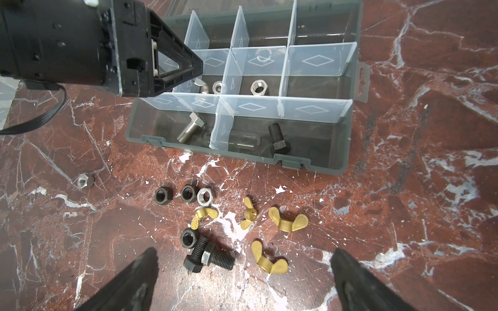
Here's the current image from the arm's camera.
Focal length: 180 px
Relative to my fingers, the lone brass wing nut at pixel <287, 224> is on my right.
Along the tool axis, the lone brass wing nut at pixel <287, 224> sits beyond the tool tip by 9.1 cm.
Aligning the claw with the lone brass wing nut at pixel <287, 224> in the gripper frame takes 5.6 cm right and 7.5 cm down.
